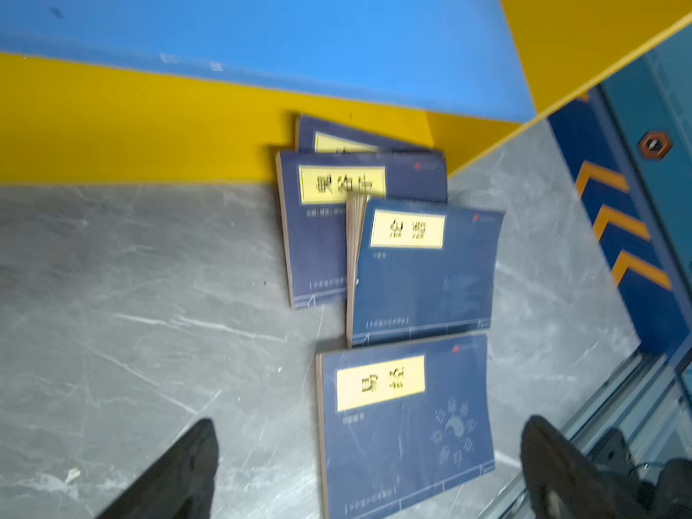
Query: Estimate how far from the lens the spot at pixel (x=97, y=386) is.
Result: Approximately 25.0 centimetres.
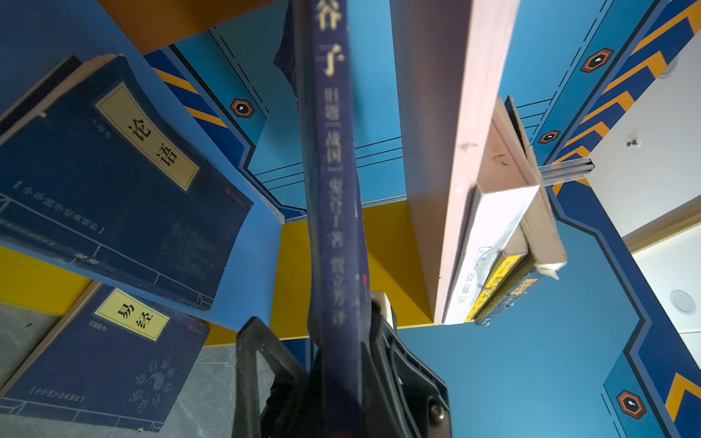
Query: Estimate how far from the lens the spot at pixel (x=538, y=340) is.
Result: Approximately 62.4 centimetres.
